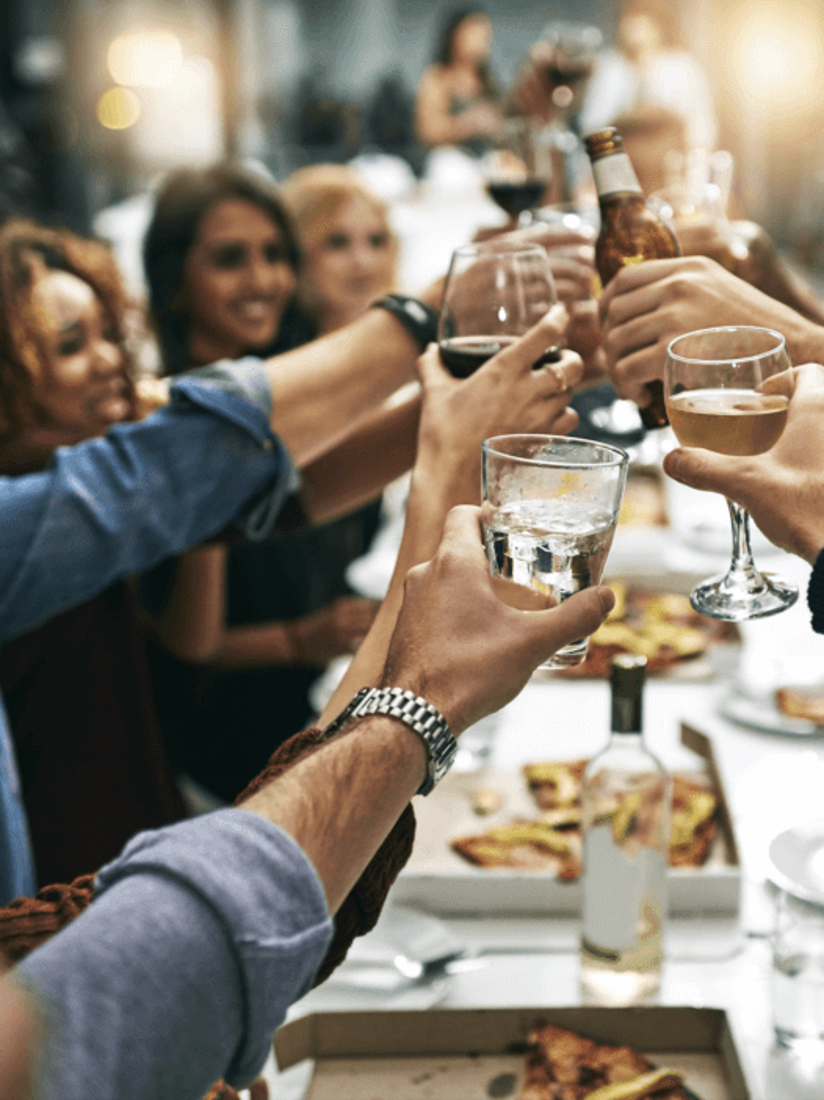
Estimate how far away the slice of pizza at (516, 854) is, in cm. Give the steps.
Edges: (451, 840), (581, 861)
True size ≈ 15.4 cm
Size in pixels = √((581 − 451)² + (861 − 840)²) = 132 px
Focal length ≈ 1250 px
Distance from the camera = focal length × true size ÷ size in pixels = 1250 × 15.4 ÷ 132 = 145.8 cm
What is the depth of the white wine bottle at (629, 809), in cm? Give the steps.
Edges: (629, 654), (622, 1005)
True size ≈ 34.4 cm
Size in pixels = √((629 − 622)² + (1005 − 654)²) = 351 px
Distance from the camera = focal length × true size ÷ size in pixels = 1250 × 34.4 ÷ 351 = 122.5 cm
